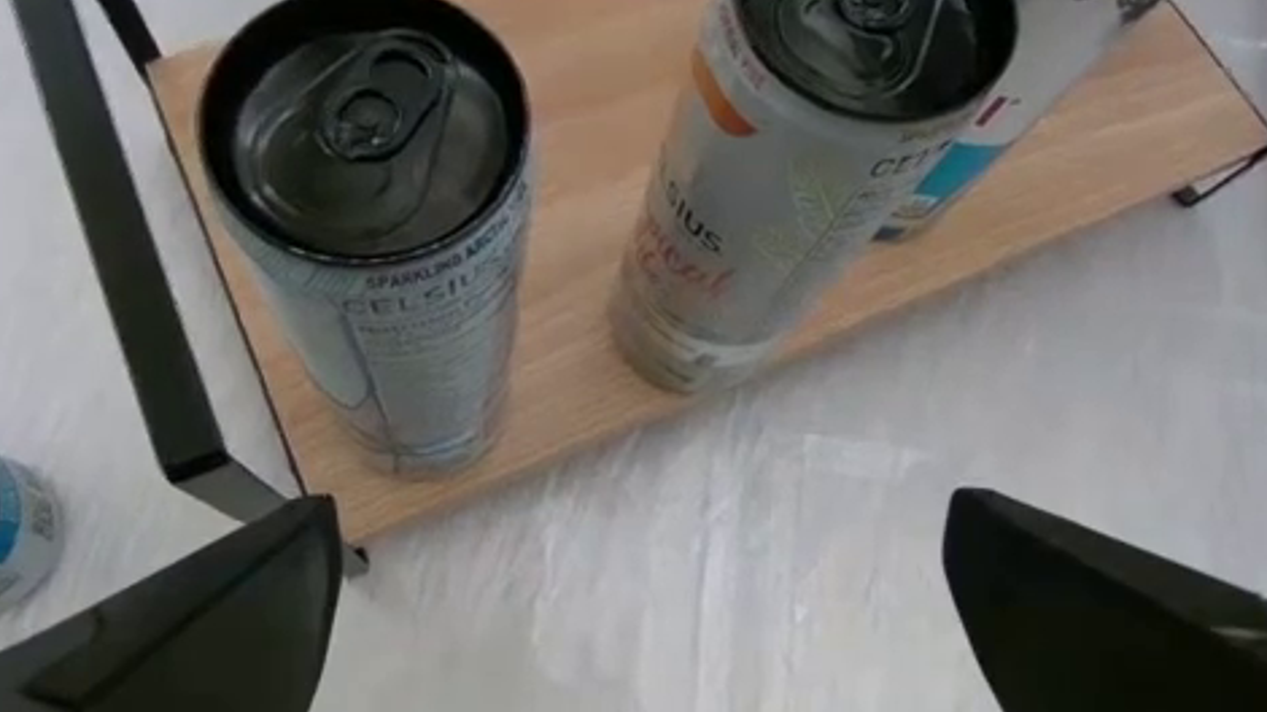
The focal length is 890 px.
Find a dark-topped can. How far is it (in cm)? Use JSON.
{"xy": [853, 49], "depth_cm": 15.9}
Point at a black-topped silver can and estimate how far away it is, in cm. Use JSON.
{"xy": [362, 114], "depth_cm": 14.7}
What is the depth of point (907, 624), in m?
0.324
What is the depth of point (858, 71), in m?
0.158
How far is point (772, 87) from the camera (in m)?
0.160
